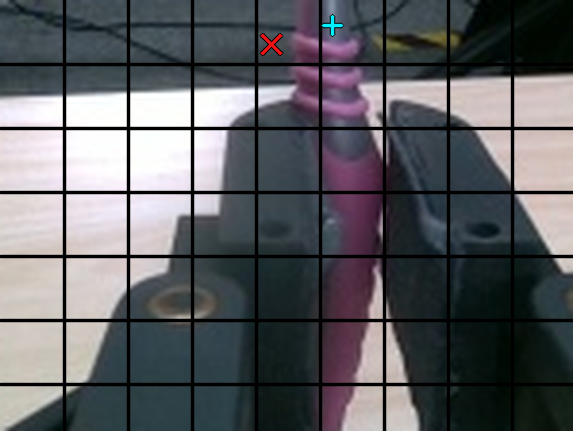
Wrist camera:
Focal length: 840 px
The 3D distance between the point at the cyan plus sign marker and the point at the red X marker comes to 1.63 metres.
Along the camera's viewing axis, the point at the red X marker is 1.69 metres out.
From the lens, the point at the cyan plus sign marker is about 0.10 metres away.
